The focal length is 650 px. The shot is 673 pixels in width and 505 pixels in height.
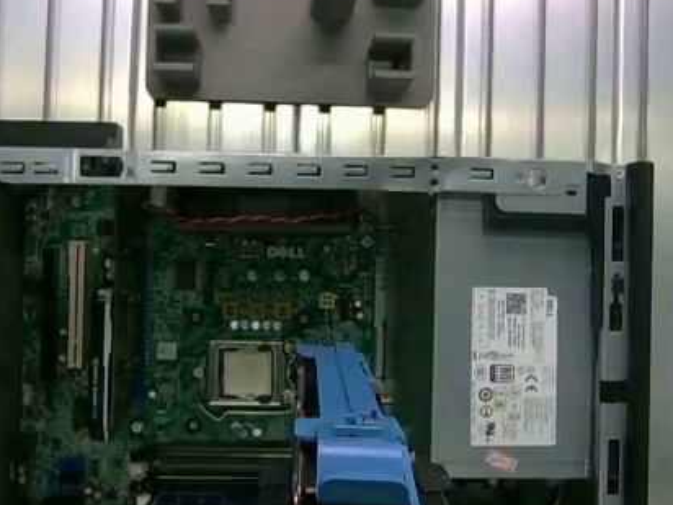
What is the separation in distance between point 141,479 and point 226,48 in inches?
12.06

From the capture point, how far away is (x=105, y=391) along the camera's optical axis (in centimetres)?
37.3

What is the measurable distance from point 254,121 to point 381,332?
0.583 ft

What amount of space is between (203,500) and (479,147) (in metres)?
0.32

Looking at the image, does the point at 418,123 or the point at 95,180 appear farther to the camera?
the point at 418,123

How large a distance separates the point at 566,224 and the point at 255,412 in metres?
0.24

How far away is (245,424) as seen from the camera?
45.0 centimetres

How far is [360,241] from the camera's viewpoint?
45.8cm

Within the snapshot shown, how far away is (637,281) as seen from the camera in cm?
31.4

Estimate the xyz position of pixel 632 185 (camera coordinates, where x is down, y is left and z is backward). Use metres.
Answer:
(-0.032, -0.142, -0.315)

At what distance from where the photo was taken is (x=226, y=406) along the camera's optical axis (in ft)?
1.47

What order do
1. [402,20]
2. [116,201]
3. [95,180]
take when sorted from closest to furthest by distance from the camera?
[95,180]
[116,201]
[402,20]

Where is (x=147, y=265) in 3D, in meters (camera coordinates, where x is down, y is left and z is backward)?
(0.009, 0.131, -0.445)

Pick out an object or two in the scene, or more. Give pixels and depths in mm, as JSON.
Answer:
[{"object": "motherboard", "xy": [231, 335], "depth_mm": 449}, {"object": "grey power supply", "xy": [515, 366], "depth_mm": 322}]

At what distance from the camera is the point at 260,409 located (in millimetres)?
449

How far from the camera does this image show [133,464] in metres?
0.42

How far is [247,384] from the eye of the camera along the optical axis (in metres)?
0.45

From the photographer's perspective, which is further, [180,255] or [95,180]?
[180,255]
